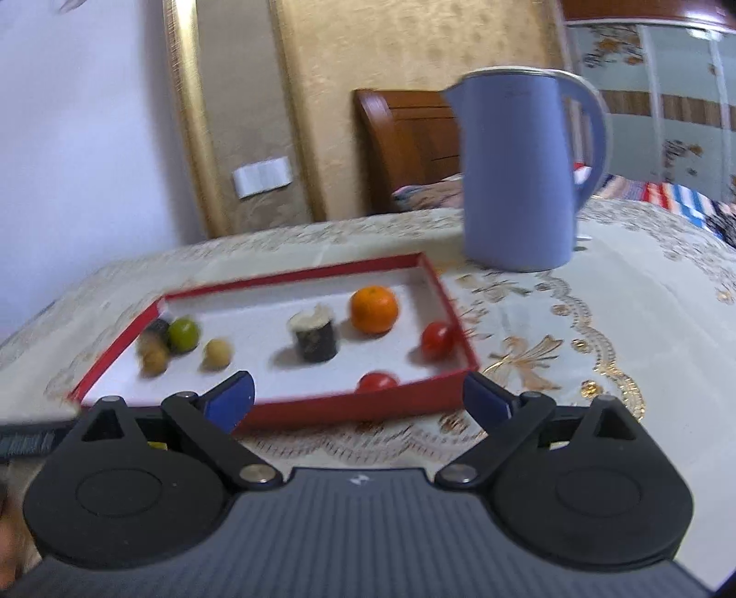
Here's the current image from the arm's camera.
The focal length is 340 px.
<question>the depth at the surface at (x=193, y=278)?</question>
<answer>496 millimetres</answer>
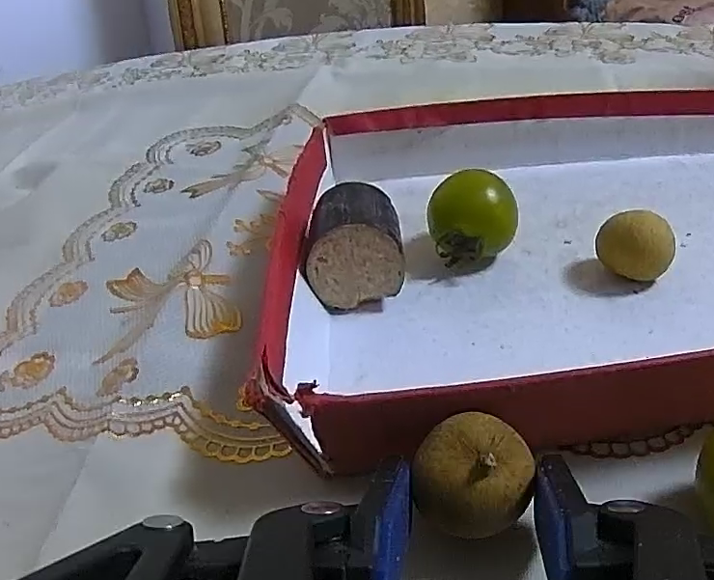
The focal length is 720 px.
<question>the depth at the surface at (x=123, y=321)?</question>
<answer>271 millimetres</answer>
